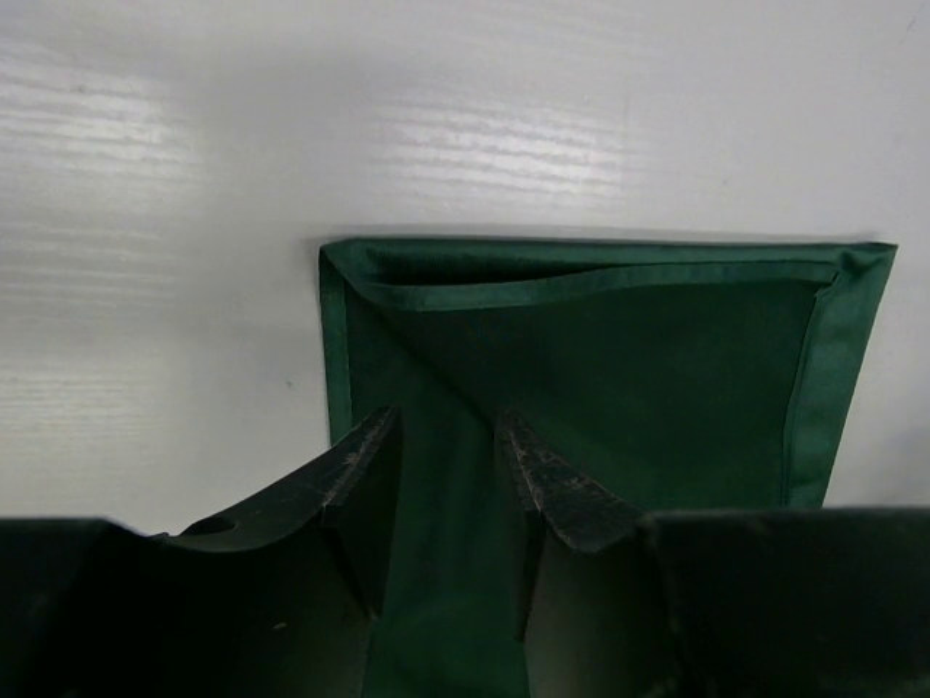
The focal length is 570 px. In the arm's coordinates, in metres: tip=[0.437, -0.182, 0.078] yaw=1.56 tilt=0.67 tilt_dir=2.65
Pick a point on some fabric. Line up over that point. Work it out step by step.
Fabric: at (686, 371)
Going straight down, the gripper lands at: (393, 354)
Offset right in the picture ≈ 0.131 m
Offset up in the picture ≈ -0.023 m
Picture right, in the arm's axes = (cos(yaw), sin(yaw)) = (cos(1.56), sin(1.56)) = (0.011, 1.000)
Picture up, in the arm's axes = (-sin(yaw), cos(yaw)) = (-1.000, 0.011)
Move = offset right × picture right + offset up × picture up = 0.131 × (0.011, 1.000) + (-0.023) × (-1.000, 0.011) = (0.024, 0.131) m
Target = tip + move = (0.437, -0.182) + (0.024, 0.131) = (0.461, -0.051) m
Distance to move = √(0.024² + 0.131²) = 0.133 m
Lined up to begin with (within 0.02 m)? 0.133 ≥ 0.02, so no
